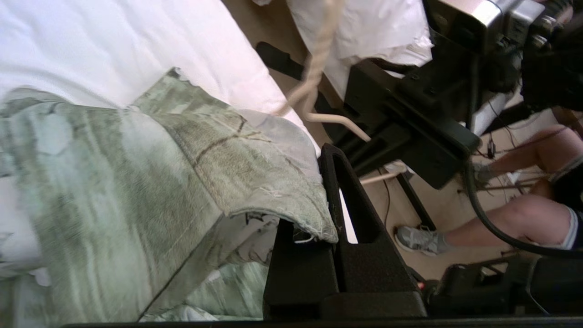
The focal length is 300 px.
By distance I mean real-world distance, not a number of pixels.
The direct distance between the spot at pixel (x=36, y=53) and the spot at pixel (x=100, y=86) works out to 90 millimeters.
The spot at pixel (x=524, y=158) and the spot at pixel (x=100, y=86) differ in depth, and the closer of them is the spot at pixel (x=100, y=86).
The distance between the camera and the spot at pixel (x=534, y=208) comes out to 1084 millimeters.
